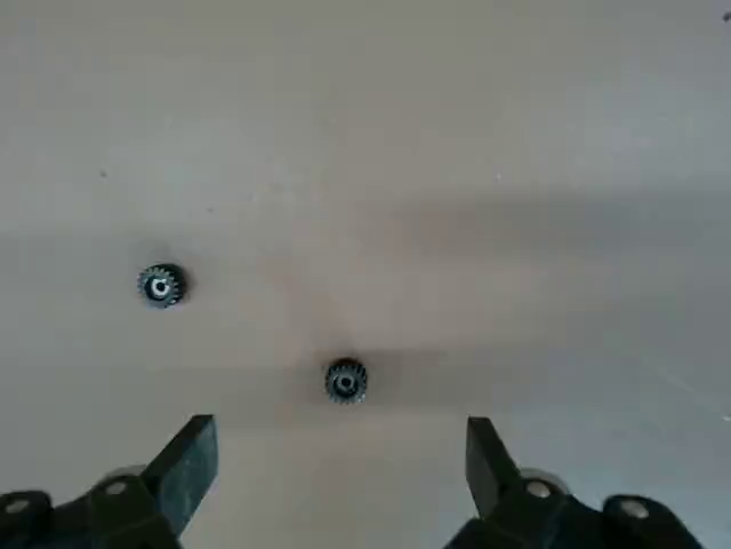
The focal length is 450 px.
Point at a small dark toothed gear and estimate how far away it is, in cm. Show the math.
Location: (346, 378)
Edge pixels: (346, 358), (346, 403)
Size in the image = 403 - 358 = 45 px
True size ≈ 2.3 cm
Depth = focal length * true size / size in the image = 450 * 2.3 / 45 = 23.0 cm
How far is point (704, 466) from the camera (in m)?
0.235
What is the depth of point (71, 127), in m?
0.218
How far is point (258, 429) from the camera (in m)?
0.243
